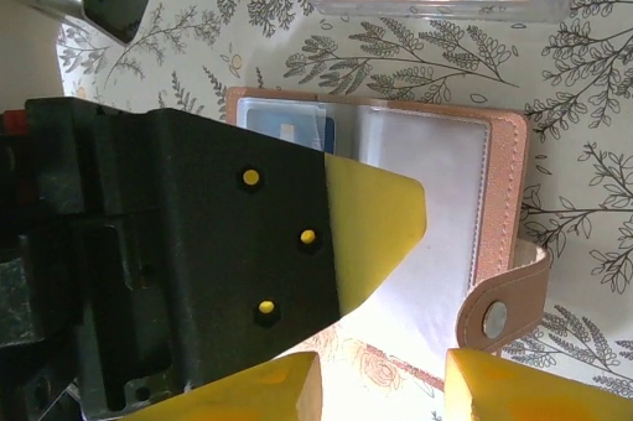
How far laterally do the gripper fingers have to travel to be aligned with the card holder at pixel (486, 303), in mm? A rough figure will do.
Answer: 26 mm right
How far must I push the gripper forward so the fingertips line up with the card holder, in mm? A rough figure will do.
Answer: 27 mm
